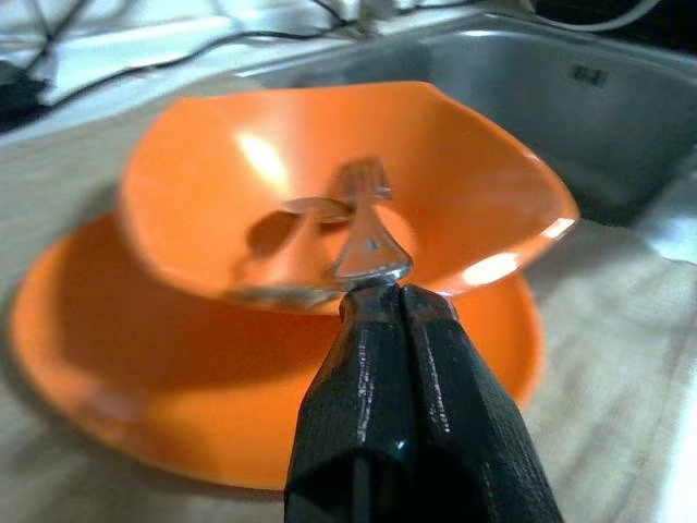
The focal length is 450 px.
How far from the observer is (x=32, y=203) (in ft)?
0.896

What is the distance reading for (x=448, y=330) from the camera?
0.245 ft

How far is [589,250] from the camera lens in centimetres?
25.2

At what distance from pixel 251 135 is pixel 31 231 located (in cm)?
13.8

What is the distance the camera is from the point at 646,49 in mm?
594

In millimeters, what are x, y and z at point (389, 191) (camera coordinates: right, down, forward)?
(24, -46, 263)

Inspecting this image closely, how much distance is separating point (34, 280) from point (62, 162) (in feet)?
0.513

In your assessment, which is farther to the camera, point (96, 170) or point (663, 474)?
point (96, 170)

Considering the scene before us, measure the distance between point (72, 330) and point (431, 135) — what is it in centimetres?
21.1

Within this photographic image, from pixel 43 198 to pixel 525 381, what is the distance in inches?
11.76

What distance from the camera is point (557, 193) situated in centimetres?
18.6

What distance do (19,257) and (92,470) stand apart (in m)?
0.140

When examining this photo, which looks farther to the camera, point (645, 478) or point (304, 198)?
point (304, 198)

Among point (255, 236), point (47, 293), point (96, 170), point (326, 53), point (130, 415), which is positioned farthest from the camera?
point (326, 53)

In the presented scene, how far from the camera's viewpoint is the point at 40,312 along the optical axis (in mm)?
184

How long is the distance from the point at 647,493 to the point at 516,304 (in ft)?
0.275

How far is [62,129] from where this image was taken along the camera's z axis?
1.163 ft

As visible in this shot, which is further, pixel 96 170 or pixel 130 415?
pixel 96 170

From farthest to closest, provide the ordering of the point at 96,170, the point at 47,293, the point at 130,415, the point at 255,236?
the point at 96,170, the point at 255,236, the point at 47,293, the point at 130,415

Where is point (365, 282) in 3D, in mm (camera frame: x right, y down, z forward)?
(4, 4, 119)

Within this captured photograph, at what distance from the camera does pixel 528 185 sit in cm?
20.4

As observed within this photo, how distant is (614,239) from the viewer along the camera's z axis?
0.851ft

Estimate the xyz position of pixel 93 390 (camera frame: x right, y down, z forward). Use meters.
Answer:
(-0.095, 0.045, 0.162)
